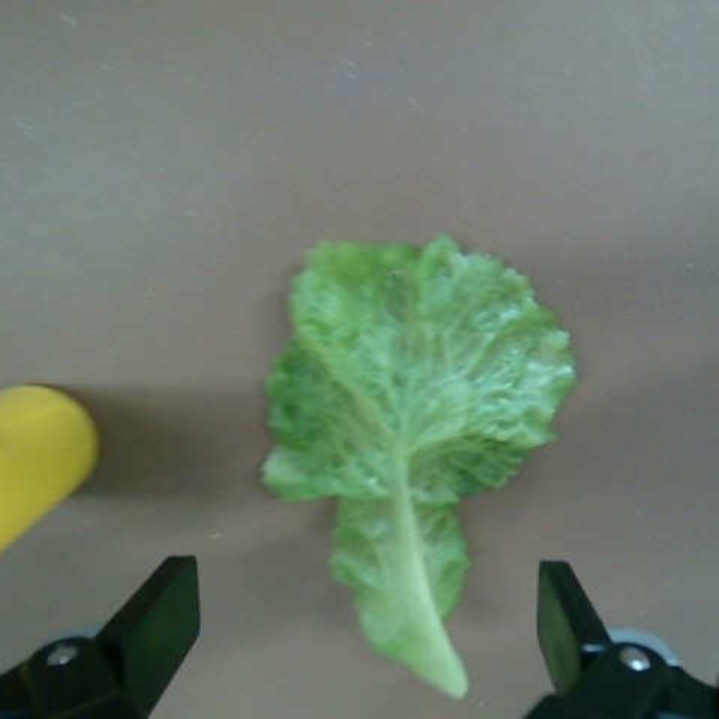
Q: After an up-down flip of the picture, where would the lettuce leaf at column 423, row 375 sit relative to the yellow squeeze bottle at column 15, row 450: left or right?
[1] left
[2] right
A: [2]
Q: Picture this frame reflected across its horizontal center line. On which side of the yellow squeeze bottle at column 15, row 450, right or left, does the lettuce leaf at column 423, row 375 land?
[1] right
[2] left
A: [1]
